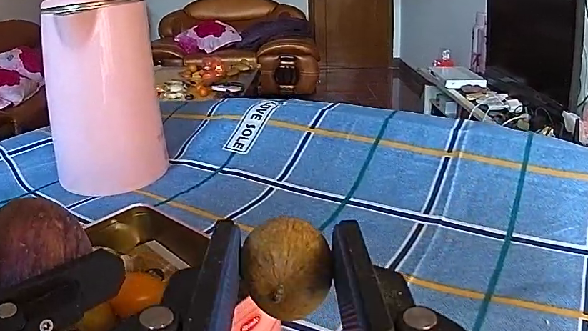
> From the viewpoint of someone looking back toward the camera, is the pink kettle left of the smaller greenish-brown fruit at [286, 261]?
no
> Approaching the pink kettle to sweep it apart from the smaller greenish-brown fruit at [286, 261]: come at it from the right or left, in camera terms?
right
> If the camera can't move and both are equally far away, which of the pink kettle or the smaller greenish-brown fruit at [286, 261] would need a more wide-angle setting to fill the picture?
the pink kettle
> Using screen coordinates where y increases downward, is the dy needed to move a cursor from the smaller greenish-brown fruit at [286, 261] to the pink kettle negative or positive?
negative
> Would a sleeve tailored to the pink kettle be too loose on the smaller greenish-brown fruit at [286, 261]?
yes
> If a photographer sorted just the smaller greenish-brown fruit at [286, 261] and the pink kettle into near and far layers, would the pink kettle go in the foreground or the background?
the background
